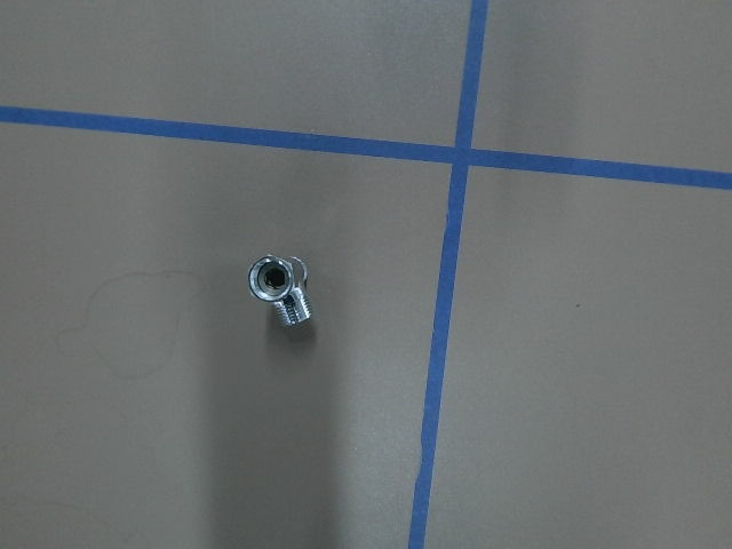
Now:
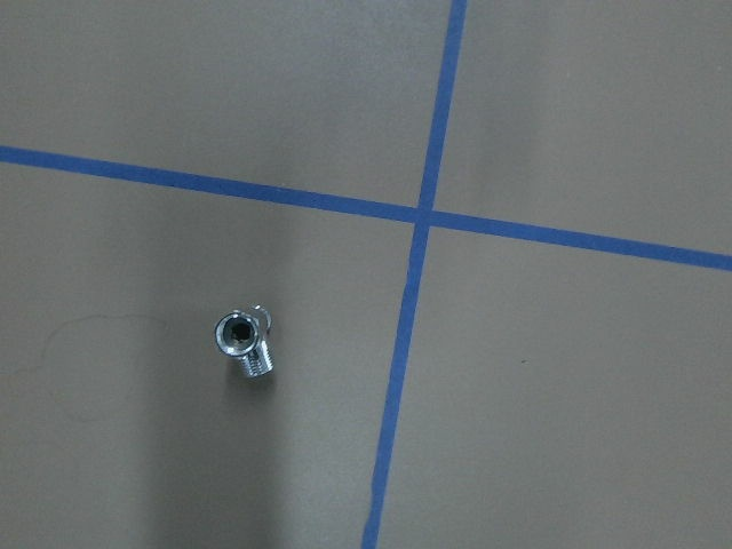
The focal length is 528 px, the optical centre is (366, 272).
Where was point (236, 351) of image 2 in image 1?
[270, 297]
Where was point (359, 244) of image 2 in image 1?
[395, 188]
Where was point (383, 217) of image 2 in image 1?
[419, 159]
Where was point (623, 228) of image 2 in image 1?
[681, 155]
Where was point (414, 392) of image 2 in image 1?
[460, 341]
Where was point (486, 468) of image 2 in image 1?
[540, 418]
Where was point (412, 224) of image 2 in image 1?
[450, 165]
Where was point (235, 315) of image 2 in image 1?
[268, 259]
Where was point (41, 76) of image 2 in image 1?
[70, 37]
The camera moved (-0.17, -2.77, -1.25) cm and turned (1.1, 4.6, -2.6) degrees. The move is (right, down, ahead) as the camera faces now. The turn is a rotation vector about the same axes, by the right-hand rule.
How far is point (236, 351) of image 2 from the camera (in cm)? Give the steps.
In image 1: (270, 297)
Lens distortion: small
Corrected for the turn = (270, 297) rotated by (-1.1, -4.6, 2.6) degrees = (224, 302)
Disparity in y = 302 - 351 = -49 px
Pixels from centre = 302 - 272 = 30 px
Depth = (focal length * move down - pixels from centre * move ahead) / disparity = (528 * (-2.77) - 30 * (-1.25)) / (-49) = (-1462.56 - (-37.5)) / (-49) = -1425.06 / (-49) = 29.1 cm
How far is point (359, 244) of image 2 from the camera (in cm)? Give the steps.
In image 1: (395, 188)
Lens distortion: small
Corrected for the turn = (395, 188) rotated by (-1.1, -4.6, 2.6) degrees = (356, 199)
Disparity in y = 199 - 244 = -45 px
Pixels from centre = 199 - 272 = -73 px
Depth = (focal length * move down - pixels from centre * move ahead) / disparity = (528 * (-2.77) - (-73) * (-1.25)) / (-45) = (-1462.56 - 91.25) / (-45) = -1553.81 / (-45) = 34.5 cm
